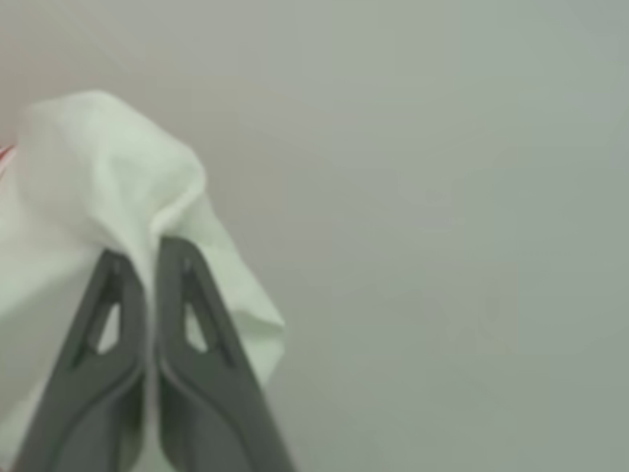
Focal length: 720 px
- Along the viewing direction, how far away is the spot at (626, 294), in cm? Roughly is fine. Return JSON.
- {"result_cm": 36}
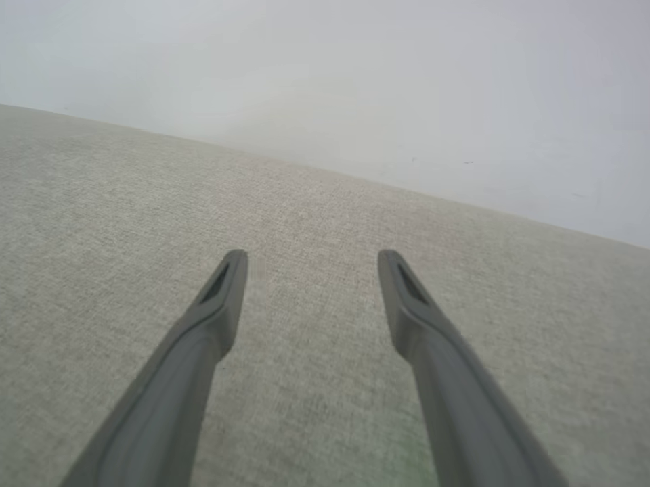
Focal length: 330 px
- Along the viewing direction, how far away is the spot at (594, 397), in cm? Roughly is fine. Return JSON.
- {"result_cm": 13}
